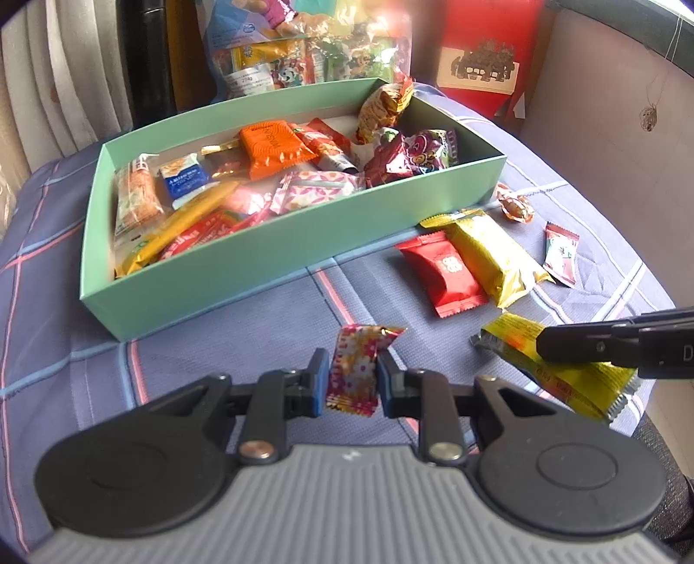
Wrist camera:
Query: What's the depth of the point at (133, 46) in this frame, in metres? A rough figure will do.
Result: 0.23 metres.
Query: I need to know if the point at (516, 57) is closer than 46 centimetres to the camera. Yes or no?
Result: No.
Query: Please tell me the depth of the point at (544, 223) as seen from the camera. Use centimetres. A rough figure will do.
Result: 30 centimetres.
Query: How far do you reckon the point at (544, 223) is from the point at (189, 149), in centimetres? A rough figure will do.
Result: 41 centimetres.
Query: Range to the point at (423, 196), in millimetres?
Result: 252 millimetres.
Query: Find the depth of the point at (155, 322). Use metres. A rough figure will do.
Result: 0.19 metres.
